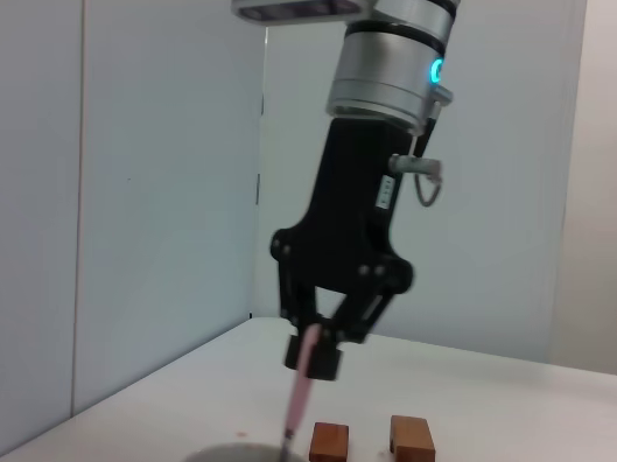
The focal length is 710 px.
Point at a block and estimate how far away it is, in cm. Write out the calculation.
Pixel: (413, 447)
Edge pixels: (390, 449), (436, 451)
Span in pixels = √((436 - 390)² + (451 - 449)²) = 46 px
Real span ≈ 3.5 cm
Depth = focal length × real span / span in pixels = 710 × 3.5 / 46 = 54.0 cm
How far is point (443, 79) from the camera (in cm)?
92.9
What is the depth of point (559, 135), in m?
0.892
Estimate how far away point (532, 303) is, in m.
0.914
